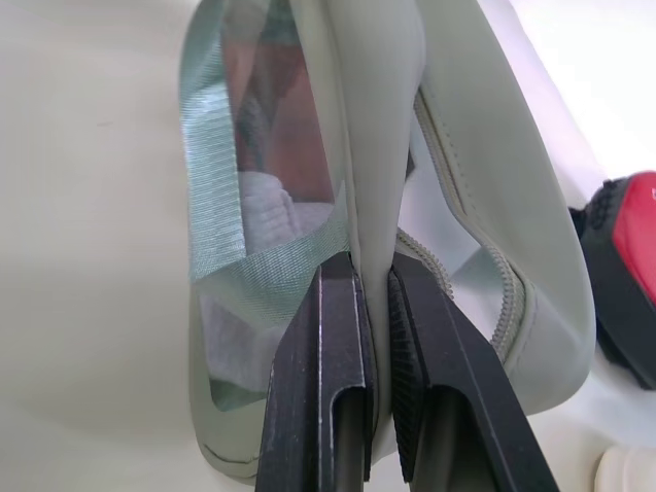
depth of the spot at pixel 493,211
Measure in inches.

4.6 in.

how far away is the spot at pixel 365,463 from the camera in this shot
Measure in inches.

2.5 in.

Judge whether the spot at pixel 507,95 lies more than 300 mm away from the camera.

No.

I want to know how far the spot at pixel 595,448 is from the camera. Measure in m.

0.312 m.

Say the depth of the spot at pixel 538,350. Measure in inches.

3.6 in.

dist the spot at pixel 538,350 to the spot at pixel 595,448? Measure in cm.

30.2 cm.

